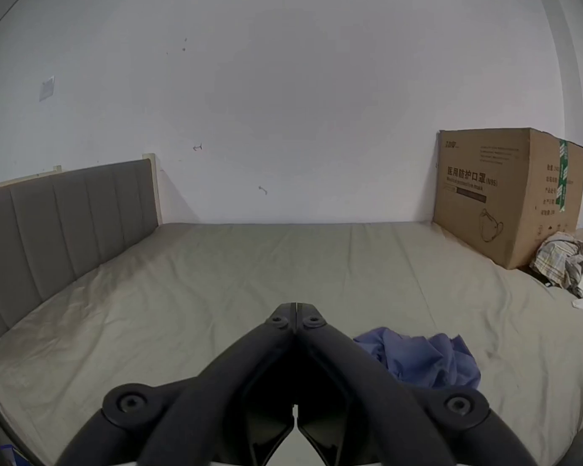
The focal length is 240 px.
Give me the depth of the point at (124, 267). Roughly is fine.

70 centimeters

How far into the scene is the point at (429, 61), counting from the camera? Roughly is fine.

86 centimeters

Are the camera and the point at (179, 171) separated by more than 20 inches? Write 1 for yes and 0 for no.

1

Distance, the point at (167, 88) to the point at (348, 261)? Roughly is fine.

119 centimeters

